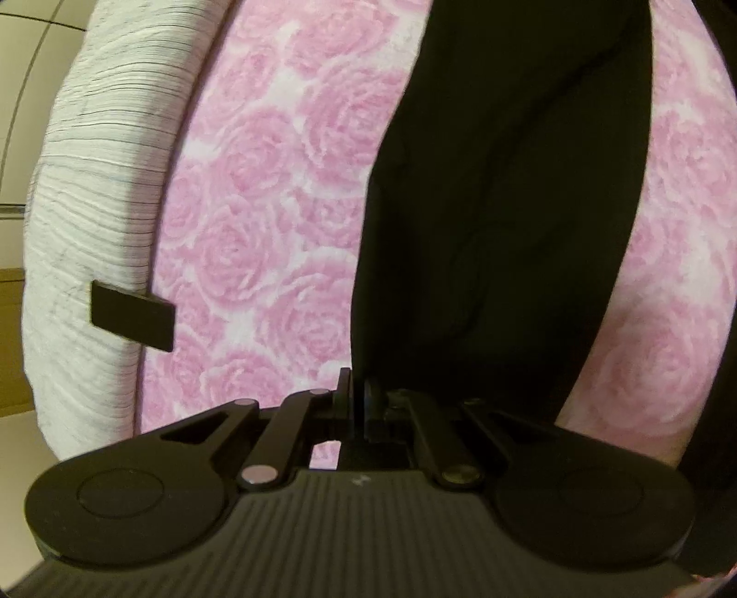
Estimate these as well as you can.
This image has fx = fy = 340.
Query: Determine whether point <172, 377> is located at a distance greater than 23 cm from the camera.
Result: yes
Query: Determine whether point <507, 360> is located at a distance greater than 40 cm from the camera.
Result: no
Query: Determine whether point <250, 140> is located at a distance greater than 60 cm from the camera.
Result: no
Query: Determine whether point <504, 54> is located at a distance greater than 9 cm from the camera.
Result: yes
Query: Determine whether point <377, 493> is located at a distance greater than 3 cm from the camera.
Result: yes
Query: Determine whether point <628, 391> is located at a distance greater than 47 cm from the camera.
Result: no
